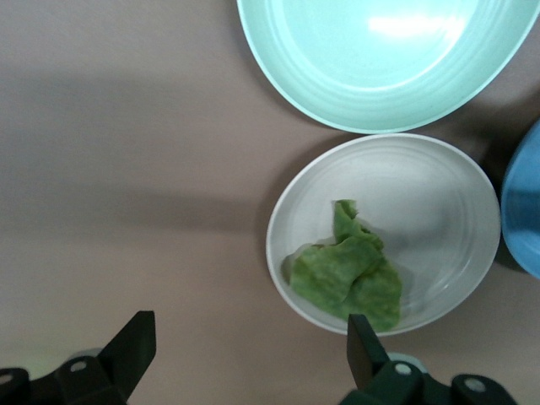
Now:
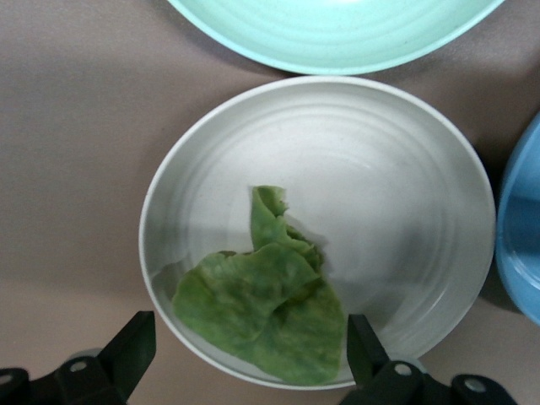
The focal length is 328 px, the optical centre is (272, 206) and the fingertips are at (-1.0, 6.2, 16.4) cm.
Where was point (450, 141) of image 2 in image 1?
[465, 163]
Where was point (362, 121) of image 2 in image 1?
[405, 153]
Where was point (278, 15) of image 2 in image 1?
[349, 95]
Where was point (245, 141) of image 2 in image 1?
[328, 173]
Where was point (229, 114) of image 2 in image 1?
[322, 161]
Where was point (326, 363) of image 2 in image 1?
[390, 315]
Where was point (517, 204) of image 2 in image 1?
[516, 196]
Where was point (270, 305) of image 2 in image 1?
[351, 277]
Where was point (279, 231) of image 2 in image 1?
[354, 228]
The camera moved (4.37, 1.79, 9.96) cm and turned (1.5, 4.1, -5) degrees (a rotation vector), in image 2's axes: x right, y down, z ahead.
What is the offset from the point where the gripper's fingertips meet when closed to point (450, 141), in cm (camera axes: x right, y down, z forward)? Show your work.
Same point in image 1: (465, 163)
Lens distortion: small
Corrected for the turn = (465, 163) rotated by (-1.5, -4.1, 5) degrees = (437, 188)
Disparity in y = 188 - 141 = 47 px
Pixels from centre = 188 - 206 = -18 px
Depth = (focal length · move down - pixels from centre · move ahead) / disparity = (328 · 1.79 - (-18) · 9.96) / 47 = (587.12 - (-179.28)) / 47 = 766.4 / 47 = 16.3 cm
Right of the camera = (x - centre x) · depth / focal length = (450 - 272) · 16.3 / 328 = 8.8 cm
Down from the camera = (y - centre y) · depth / focal length = (141 - 206) · 16.3 / 328 = -3.2 cm
Offset = (right, down, depth) - fingertips = (8.8, -3.2, 16.3) - (-1.0, 6.2, 16.4) = (9.8, -9.4, -0.1) cm
Would closing now pinch that exact spot? no
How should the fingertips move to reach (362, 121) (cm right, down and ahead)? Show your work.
Same point in image 1: (405, 153)
Lens distortion: small
Corrected for the turn = (405, 153) rotated by (-1.5, -4.1, 5) degrees = (382, 173)
Disparity in y = 173 - 121 = 52 px
Pixels from centre = 173 - 206 = -33 px
Depth = (focal length · move down - pixels from centre · move ahead) / disparity = (328 · 1.79 - (-33) · 9.96) / 52 = (587.12 - (-328.68)) / 52 = 915.8 / 52 = 17.6 cm
Right of the camera = (x - centre x) · depth / focal length = (362 - 272) · 17.6 / 328 = 4.8 cm
Down from the camera = (y - centre y) · depth / focal length = (121 - 206) · 17.6 / 328 = -4.6 cm
Offset = (right, down, depth) - fingertips = (4.8, -4.6, 17.6) - (-1.0, 6.2, 16.4) = (5.8, -10.8, 1.2) cm
Would closing now pinch that exact spot? no
